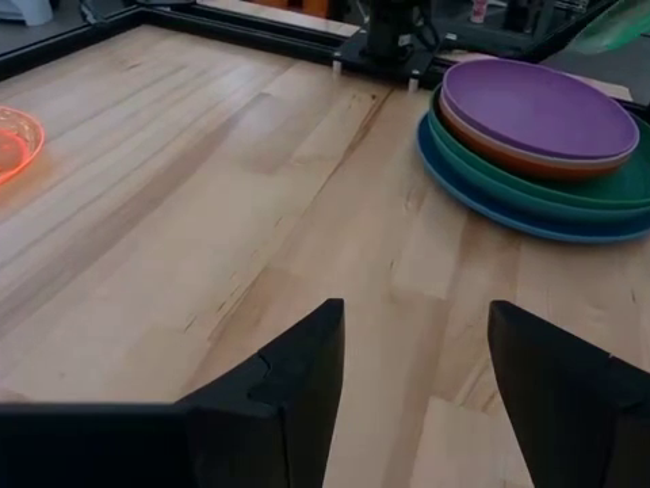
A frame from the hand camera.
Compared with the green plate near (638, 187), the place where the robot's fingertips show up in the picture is lower.
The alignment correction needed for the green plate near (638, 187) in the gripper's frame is 23 centimetres right and 3 centimetres down.
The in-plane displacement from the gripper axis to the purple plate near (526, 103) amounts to 13 centimetres right and 4 centimetres up.
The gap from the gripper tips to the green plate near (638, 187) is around 39 centimetres.
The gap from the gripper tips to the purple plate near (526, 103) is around 39 centimetres.
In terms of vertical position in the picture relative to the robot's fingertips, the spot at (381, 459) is further down.
